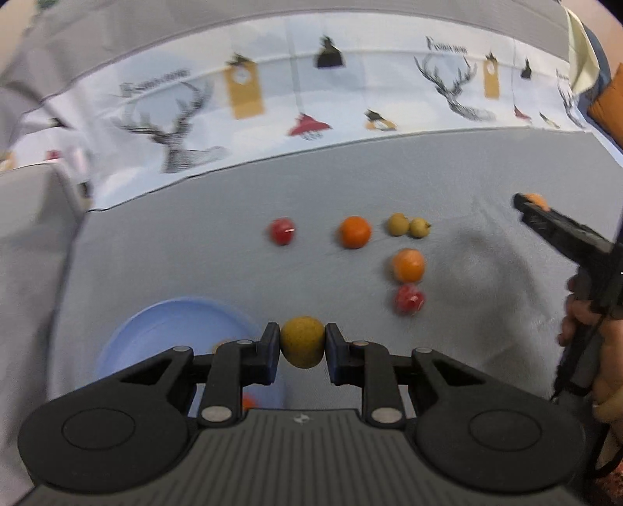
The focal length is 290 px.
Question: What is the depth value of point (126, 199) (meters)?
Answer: 0.423 meters

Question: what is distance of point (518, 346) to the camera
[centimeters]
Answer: 25.2 centimeters

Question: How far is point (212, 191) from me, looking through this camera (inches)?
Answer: 16.4 inches

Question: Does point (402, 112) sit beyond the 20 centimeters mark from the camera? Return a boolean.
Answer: True

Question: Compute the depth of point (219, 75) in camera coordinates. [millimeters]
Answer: 427 millimeters

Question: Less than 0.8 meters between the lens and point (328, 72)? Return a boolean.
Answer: True

